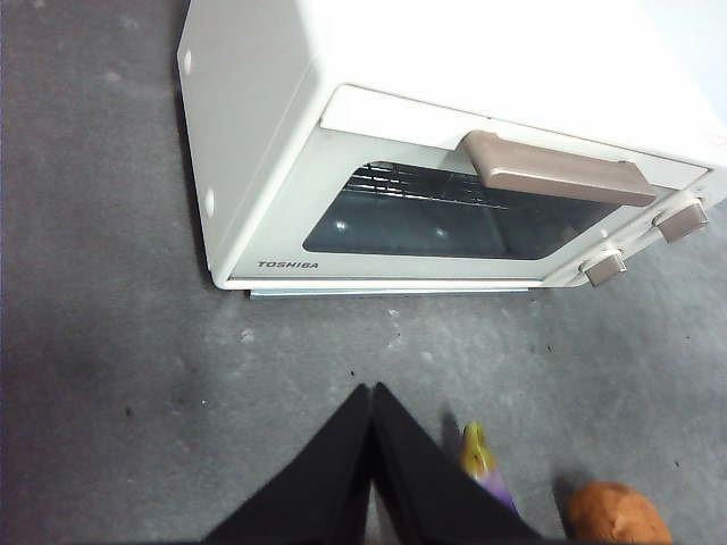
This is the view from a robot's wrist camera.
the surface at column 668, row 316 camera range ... 0.630 m
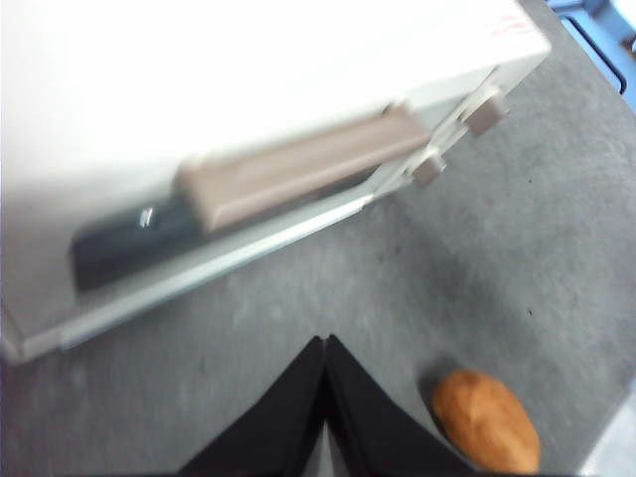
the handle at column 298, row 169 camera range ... 0.203 m
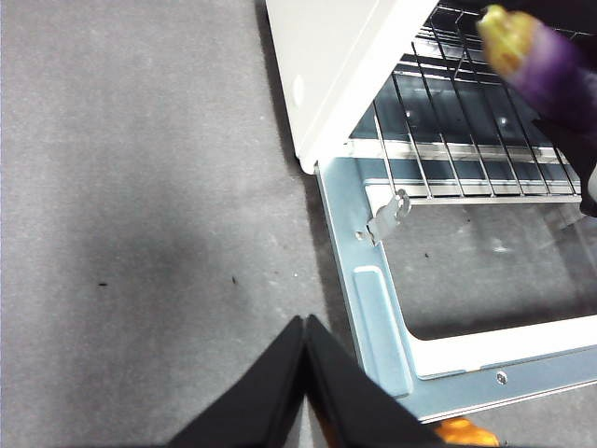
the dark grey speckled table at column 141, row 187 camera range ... 0.273 m
